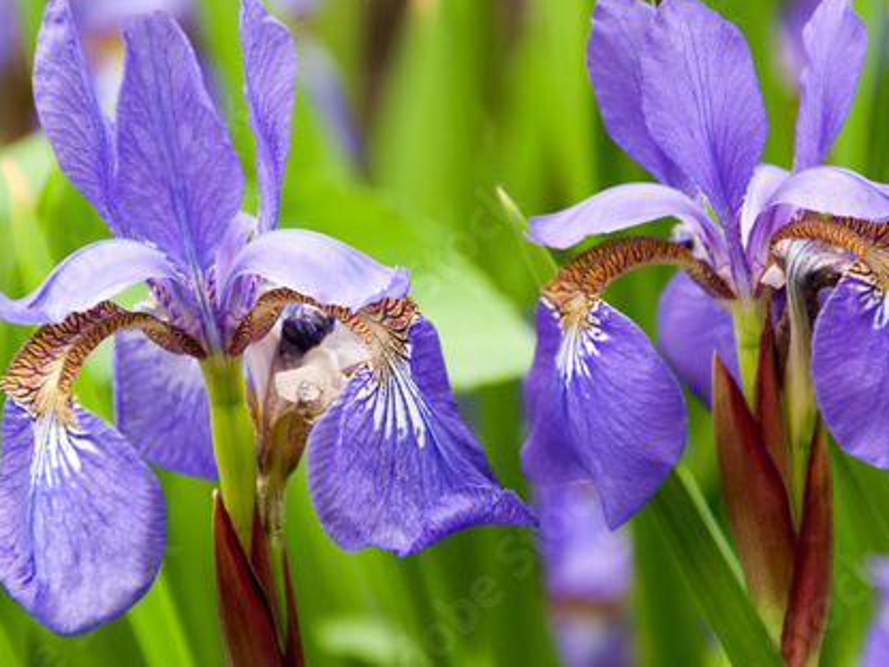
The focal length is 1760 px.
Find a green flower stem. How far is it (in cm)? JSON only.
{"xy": [234, 443], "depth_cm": 24.5}
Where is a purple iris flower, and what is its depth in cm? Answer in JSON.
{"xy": [197, 323], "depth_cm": 25.2}
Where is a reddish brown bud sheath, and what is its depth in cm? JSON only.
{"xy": [753, 501], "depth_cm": 25.3}
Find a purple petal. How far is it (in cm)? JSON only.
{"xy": [268, 95], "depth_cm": 25.2}
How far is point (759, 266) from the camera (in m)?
0.261
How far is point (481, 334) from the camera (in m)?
0.338
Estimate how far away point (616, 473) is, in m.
0.249
